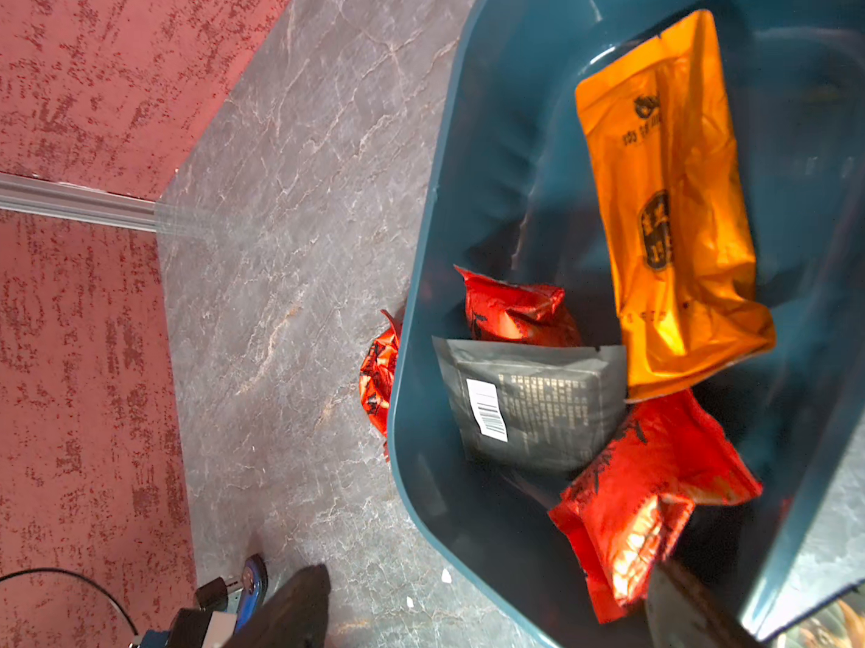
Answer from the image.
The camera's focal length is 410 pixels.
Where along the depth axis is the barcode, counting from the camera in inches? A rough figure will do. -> ~8 inches.
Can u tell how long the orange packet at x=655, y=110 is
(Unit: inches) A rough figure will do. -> ~5 inches.
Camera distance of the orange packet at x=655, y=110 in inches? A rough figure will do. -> ~6 inches.
